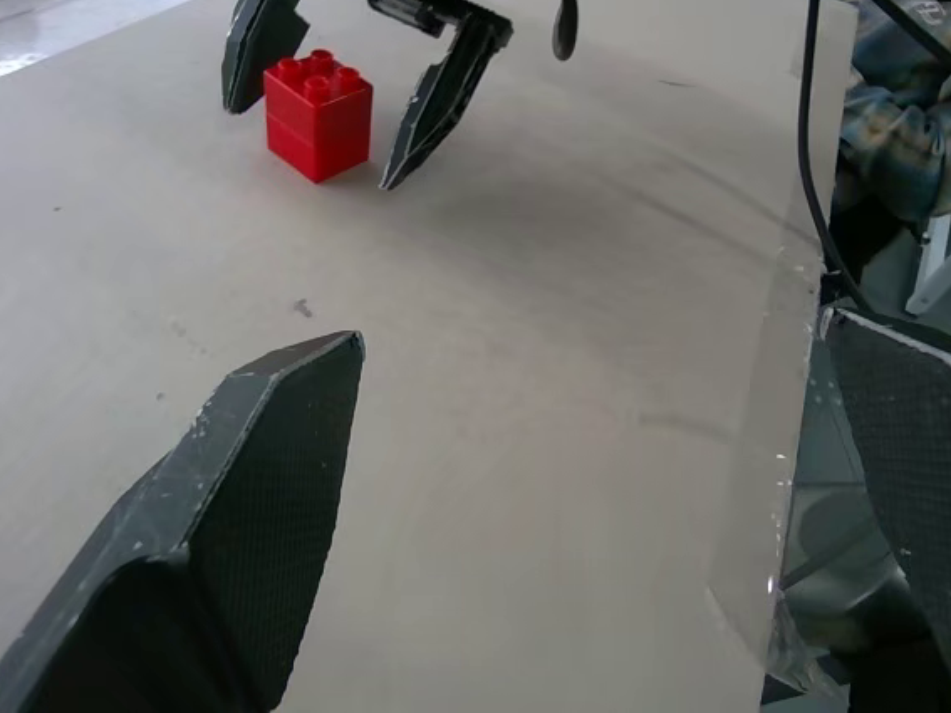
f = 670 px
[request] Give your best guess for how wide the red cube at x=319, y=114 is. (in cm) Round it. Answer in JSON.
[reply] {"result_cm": 4}
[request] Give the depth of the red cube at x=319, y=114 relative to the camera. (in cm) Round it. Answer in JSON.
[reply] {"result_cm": 25}
